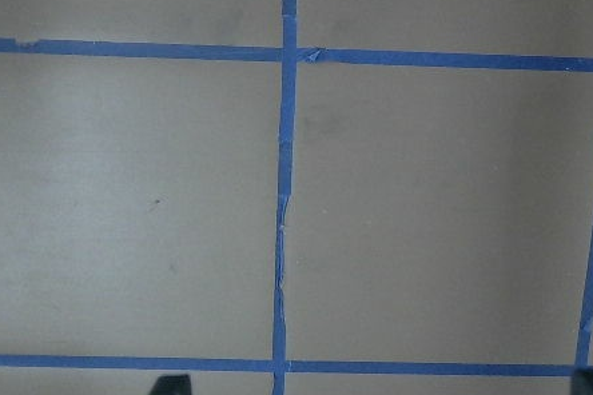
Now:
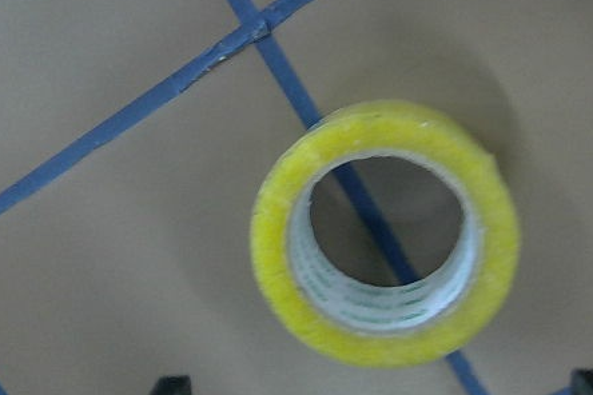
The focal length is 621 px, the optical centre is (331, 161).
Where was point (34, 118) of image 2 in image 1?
out of view
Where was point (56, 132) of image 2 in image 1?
out of view
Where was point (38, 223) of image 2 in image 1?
out of view
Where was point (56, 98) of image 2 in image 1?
out of view
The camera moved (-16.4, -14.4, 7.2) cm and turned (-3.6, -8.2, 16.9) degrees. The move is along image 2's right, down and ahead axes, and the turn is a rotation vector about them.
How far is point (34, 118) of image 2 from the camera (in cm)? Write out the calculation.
Match in image 1: out of view, so can't triangulate
Estimated depth: about 36.1 cm
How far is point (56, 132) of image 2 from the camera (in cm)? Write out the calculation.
Match in image 1: out of view, so can't triangulate
Estimated depth: about 36.2 cm
